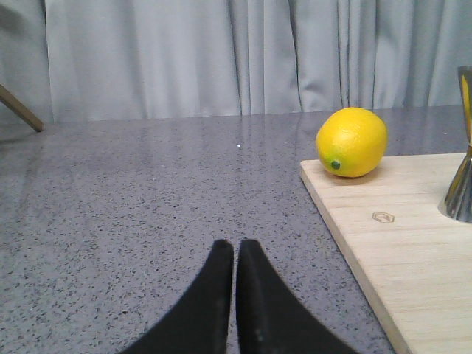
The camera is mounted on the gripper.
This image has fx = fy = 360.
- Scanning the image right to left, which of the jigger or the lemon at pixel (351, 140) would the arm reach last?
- the lemon
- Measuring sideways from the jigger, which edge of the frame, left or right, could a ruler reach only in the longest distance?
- left
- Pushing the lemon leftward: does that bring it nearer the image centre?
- yes
